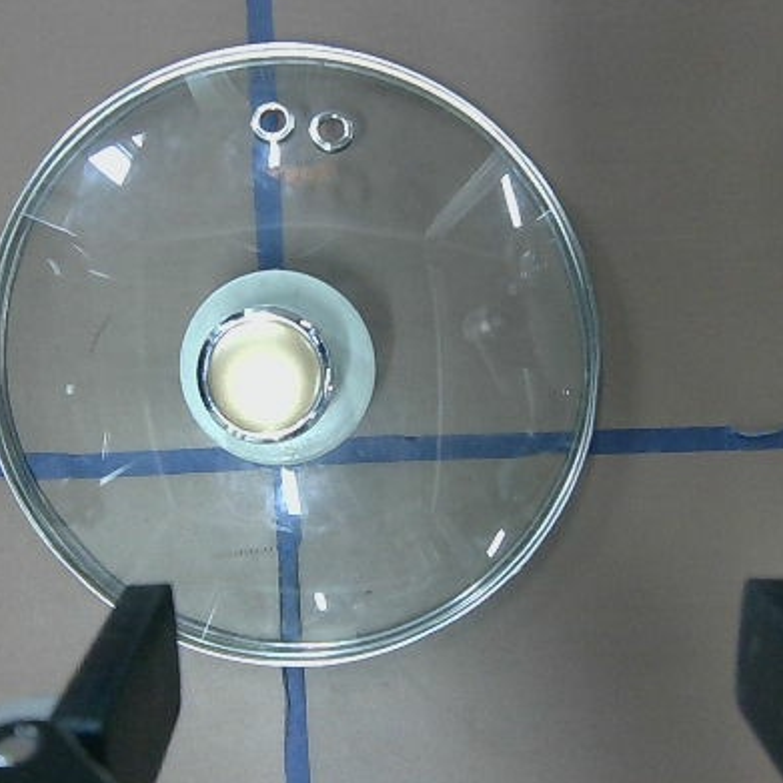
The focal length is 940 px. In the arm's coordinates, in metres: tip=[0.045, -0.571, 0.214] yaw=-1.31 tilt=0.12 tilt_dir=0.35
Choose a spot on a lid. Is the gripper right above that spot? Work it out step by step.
Lid: at (289, 335)
Going straight down, the gripper lands at: (437, 435)
Gap right in the image: about -0.048 m
Gap up in the image: about 0.042 m
Image right, in the arm's axes = (cos(yaw), sin(yaw)) = (cos(-1.31), sin(-1.31)) = (0.258, -0.966)
Image up, in the arm's axes = (-sin(yaw), cos(yaw)) = (0.966, 0.258)
Move = gap right * image right + gap up * image up = -0.048 * (0.258, -0.966) + 0.042 * (0.966, 0.258) = (0.028, 0.057) m
Target = tip + move = (0.045, -0.571) + (0.028, 0.057) = (0.073, -0.514) m
Distance to move = sqrt(0.028^2 + 0.057^2) = 0.064 m
Lined up (within 0.02 m)? 0.064 >= 0.02, so no
